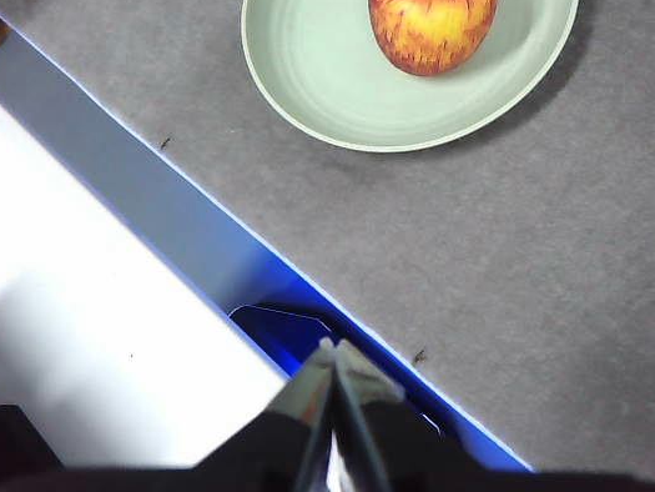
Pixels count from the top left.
- Need to know the nearer one: the apple at (434, 9) or the plate at (315, 65).
- The apple.
- Which sits in front relative to the camera, the point at (568, 84) or the point at (416, 465)?
- The point at (416, 465).
- Could you work out the distance between the apple at (434, 9) and the plate at (315, 65)? A rough figure will do.
- 4 inches.
- For this image, determine the depth of the point at (187, 171). A rough figure will do.
- 15 inches.
